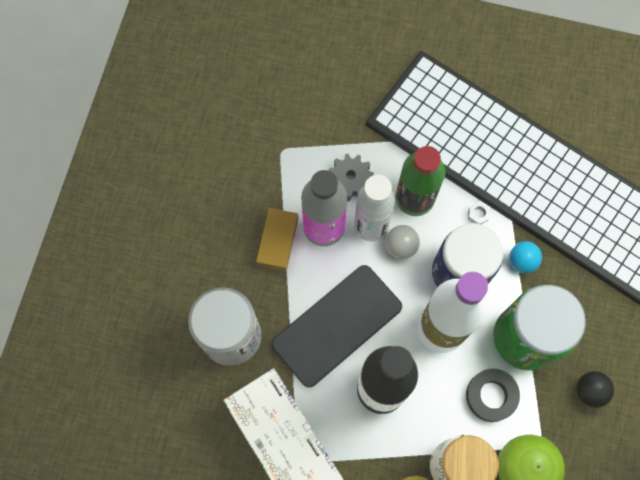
Operator: Report the depth value at pixel column 548, row 422.
Robot: In this image, the depth of pixel column 548, row 422 is roughly 1.024 m.
Operator: Report the depth value at the jar @ column 539, row 327.
Robot: The depth of the jar @ column 539, row 327 is 0.933 m.
Operator: How much distance lies between the jar @ column 539, row 327 and the bottle @ column 420, row 181, point to point?
Robot: Between the jar @ column 539, row 327 and the bottle @ column 420, row 181, the distance is 0.213 m.
